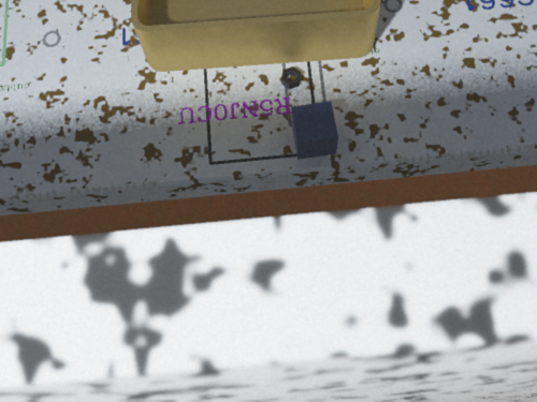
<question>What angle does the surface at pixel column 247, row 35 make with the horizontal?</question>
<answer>Approx. 90°.</answer>
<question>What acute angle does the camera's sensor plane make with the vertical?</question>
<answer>Approx. 70°.</answer>
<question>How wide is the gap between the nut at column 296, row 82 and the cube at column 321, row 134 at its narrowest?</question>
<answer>Approx. 1.1 inches.</answer>
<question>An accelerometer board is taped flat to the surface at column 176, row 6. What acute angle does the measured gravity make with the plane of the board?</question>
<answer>Approx. 90°.</answer>
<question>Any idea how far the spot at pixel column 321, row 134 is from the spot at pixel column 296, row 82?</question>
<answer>Approx. 2.2 inches.</answer>
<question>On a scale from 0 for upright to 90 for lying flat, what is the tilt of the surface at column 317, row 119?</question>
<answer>Approx. 90°.</answer>
